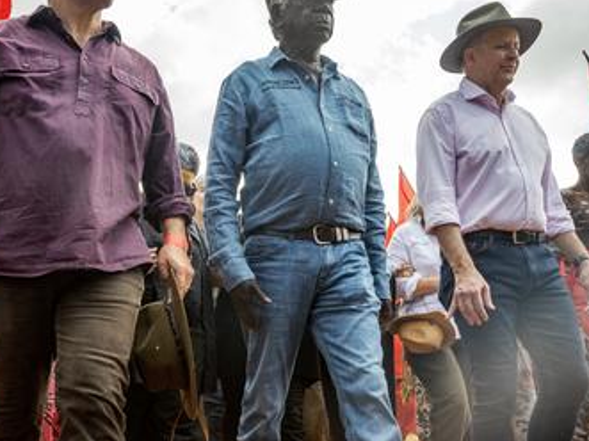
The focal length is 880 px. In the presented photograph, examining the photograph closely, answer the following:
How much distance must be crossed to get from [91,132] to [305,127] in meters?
1.23

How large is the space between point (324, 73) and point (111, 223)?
5.39ft

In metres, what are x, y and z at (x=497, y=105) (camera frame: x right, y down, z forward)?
(0.94, -0.53, 4.14)

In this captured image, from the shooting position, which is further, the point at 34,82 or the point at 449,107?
the point at 449,107

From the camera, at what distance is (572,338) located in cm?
374

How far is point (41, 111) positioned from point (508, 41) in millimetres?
2358

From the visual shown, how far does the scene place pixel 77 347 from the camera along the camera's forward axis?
249 cm

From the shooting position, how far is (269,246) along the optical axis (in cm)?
359

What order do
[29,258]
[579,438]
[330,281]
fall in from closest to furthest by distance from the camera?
[29,258]
[330,281]
[579,438]

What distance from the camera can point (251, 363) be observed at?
3.56 metres

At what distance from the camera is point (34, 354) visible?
264 centimetres

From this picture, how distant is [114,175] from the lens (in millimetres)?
2782

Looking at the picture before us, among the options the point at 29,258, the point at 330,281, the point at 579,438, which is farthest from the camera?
the point at 579,438

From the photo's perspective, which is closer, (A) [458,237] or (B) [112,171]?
(B) [112,171]

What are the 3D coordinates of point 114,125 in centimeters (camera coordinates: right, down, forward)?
(-59, -31, 284)

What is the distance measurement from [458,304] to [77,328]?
1692 millimetres

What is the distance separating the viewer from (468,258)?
11.9 ft

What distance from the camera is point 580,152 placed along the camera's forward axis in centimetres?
612

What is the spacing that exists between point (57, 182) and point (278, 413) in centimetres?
137

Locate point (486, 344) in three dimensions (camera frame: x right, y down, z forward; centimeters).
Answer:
(80, 52, 375)

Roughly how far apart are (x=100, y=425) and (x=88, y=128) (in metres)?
0.92

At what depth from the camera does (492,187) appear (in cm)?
388

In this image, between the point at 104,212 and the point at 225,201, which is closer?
the point at 104,212
